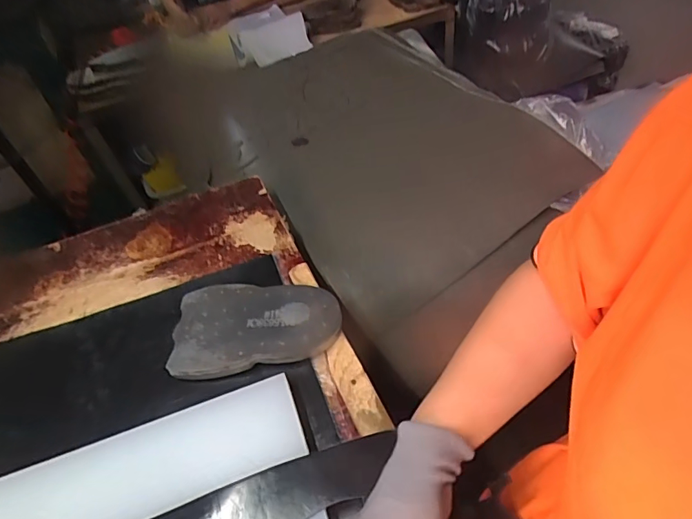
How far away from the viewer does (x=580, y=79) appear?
195.5cm

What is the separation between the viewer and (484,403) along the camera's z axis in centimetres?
35.7

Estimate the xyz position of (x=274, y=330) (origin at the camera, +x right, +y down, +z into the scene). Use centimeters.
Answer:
(-8.1, 8.1, 53.8)

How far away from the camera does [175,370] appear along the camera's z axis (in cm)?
52.2

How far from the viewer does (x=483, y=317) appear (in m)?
0.396

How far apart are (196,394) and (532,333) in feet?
1.179

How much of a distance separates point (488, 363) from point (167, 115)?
4.697 feet

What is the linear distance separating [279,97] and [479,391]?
0.837 m

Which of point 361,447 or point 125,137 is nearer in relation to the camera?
point 361,447

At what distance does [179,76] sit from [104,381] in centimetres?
113.0

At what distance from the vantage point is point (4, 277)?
0.669 m

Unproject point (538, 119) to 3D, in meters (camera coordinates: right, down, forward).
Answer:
(0.372, -0.270, 0.888)

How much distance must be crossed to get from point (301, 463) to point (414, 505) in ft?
0.491

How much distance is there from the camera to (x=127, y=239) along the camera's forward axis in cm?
70.5

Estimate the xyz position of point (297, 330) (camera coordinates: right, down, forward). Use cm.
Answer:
(-5.4, 8.0, 53.2)

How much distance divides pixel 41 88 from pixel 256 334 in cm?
127.8

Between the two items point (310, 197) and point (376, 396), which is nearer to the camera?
point (376, 396)

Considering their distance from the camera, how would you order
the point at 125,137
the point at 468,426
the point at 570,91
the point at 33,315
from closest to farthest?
the point at 468,426 < the point at 33,315 < the point at 125,137 < the point at 570,91

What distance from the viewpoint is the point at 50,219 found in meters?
1.580

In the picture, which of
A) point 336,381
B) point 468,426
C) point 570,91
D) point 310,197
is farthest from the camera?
point 570,91

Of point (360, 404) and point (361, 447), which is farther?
point (360, 404)

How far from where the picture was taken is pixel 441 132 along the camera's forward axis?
97.5cm

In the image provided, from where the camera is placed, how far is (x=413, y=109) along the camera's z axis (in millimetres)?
967
